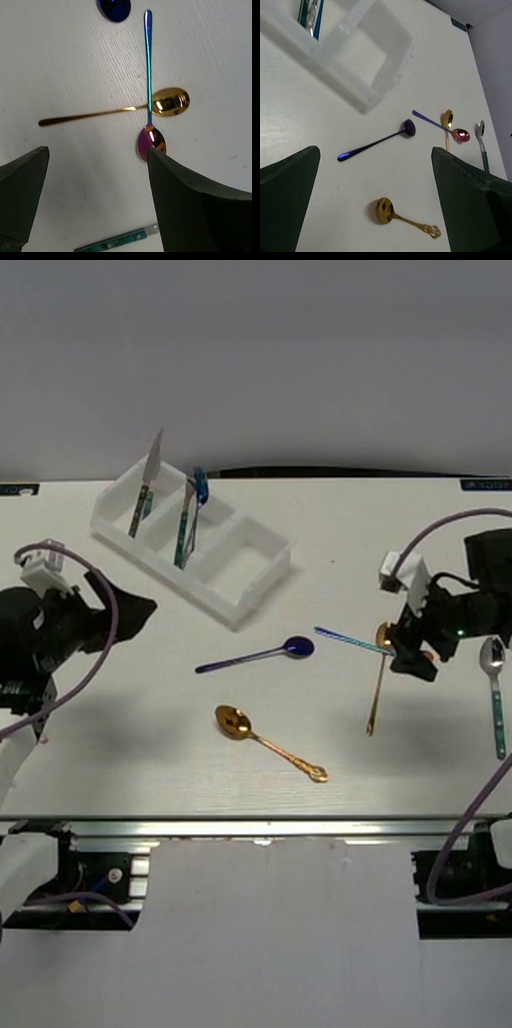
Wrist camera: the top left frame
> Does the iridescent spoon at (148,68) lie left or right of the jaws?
My answer: right.
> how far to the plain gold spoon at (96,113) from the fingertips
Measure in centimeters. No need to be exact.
About 15 cm from the plain gold spoon at (96,113).
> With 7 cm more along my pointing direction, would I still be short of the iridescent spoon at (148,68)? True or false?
True
